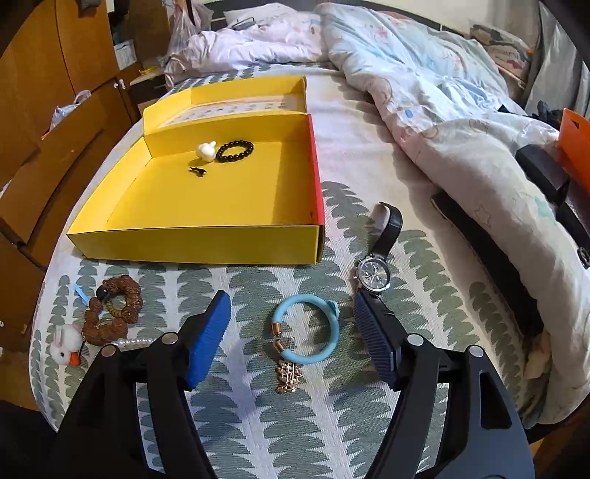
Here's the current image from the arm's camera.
Question: Camera distance of the spot at (x=239, y=356) in mm?
Answer: 182

Question: Camera distance of the spot at (x=247, y=269) in mm?
Answer: 222

Question: Camera distance of the spot at (x=417, y=112) in mm?
Answer: 342

